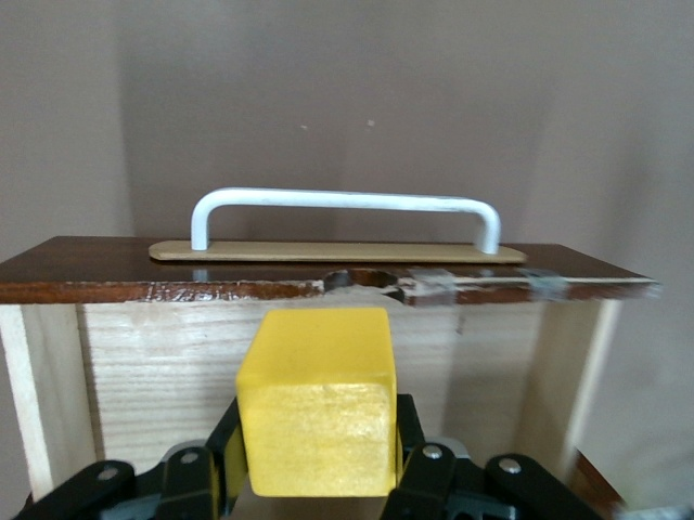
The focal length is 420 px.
1. camera to the yellow block distance pls
I need it in mm. Tell me briefly.
Around 131 millimeters.
2. will need to grip the yellow block, how wide is it
I need it in mm. Tell me briefly.
Best guess: 50 millimeters.
